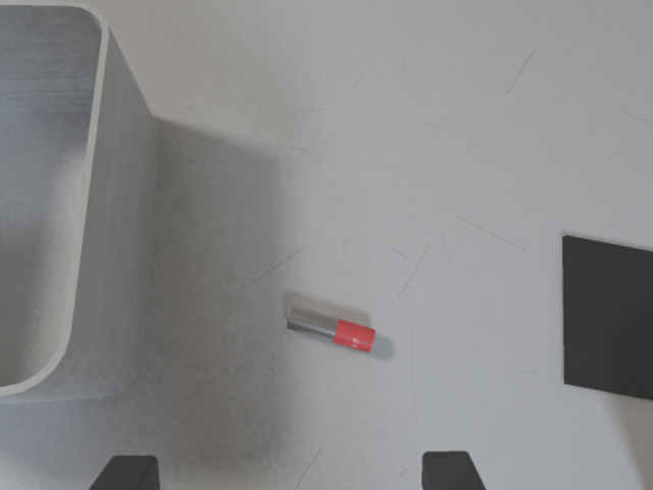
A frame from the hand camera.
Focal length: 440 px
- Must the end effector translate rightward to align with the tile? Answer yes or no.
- yes
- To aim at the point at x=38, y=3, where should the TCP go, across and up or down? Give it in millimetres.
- 135mm to the left, 149mm up
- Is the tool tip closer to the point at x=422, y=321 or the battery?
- the battery
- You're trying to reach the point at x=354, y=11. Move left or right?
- right
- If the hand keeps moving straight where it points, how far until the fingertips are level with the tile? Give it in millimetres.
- 169mm
